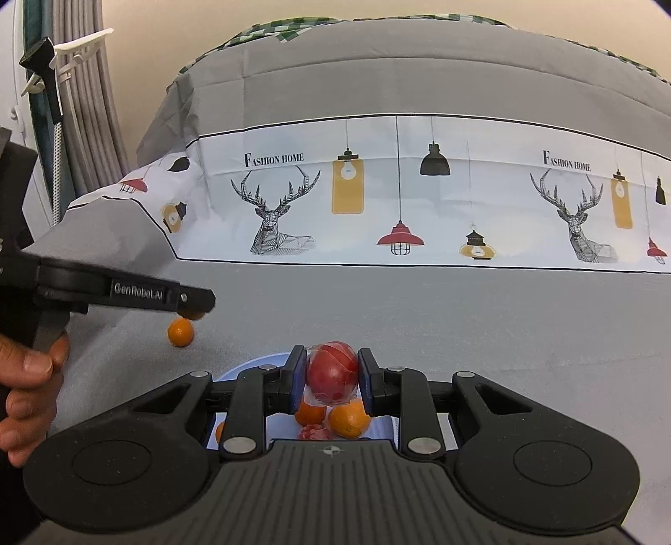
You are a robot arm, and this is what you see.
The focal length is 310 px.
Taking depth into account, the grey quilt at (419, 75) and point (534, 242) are 383 millimetres apart.
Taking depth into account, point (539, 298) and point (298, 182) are 483 millimetres apart.
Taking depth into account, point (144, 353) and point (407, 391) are 415 millimetres apart.
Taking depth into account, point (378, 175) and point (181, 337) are 435 millimetres apart.
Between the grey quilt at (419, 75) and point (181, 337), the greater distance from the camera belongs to the grey quilt at (419, 75).
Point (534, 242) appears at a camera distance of 488 millimetres.
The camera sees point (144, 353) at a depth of 377 millimetres.
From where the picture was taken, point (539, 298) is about 390 millimetres away.
